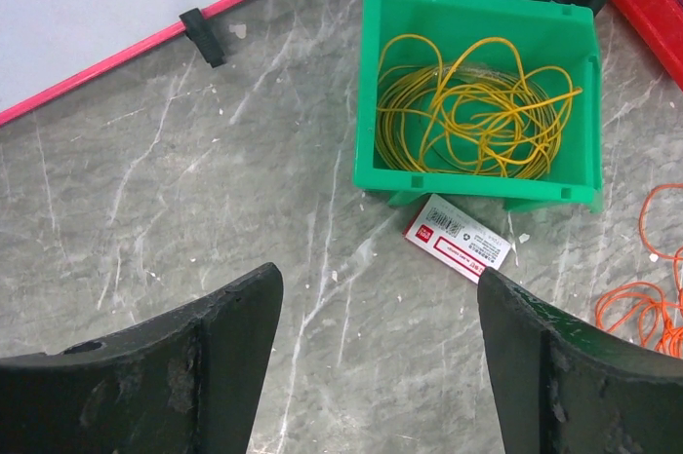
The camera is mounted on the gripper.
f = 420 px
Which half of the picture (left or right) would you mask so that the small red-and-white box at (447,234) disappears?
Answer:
Right
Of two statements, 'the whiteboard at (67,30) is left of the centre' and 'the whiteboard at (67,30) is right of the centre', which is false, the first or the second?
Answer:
The second
